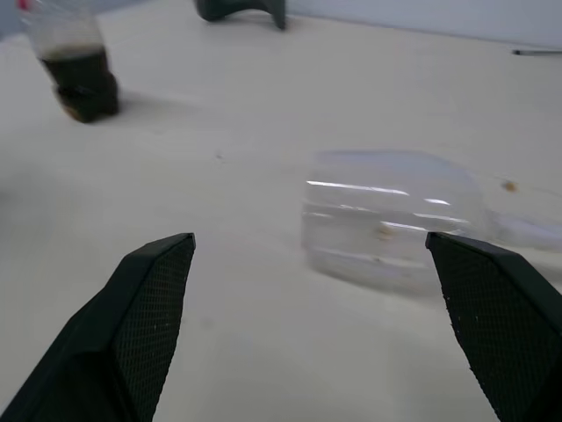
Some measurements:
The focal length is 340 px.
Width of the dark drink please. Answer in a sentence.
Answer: I'd estimate 5.4cm.
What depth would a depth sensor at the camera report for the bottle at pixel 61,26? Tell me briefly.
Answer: Somewhere near 29.5cm.
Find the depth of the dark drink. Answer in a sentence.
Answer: It's roughly 32.8cm from the lens.
